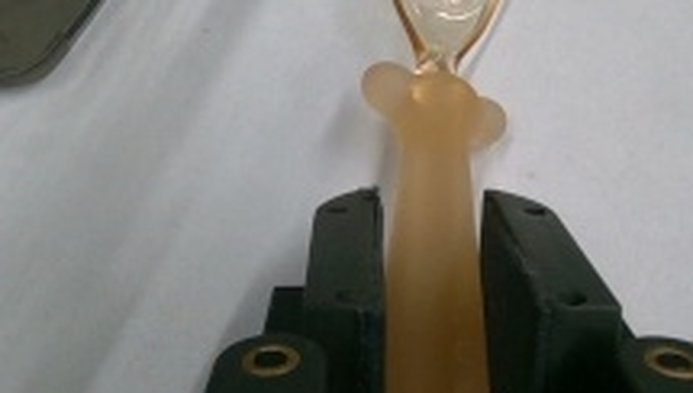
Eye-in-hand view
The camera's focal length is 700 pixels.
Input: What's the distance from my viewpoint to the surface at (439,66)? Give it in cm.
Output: Approx. 11.5 cm
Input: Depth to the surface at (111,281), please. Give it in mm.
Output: Approx. 116 mm
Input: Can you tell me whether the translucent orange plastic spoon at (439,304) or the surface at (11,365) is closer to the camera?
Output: The translucent orange plastic spoon at (439,304)
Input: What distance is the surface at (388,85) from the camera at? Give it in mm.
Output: Approx. 105 mm
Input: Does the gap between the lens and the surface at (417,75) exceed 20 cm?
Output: No
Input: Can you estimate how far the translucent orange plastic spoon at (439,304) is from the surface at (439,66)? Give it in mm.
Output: Approx. 44 mm
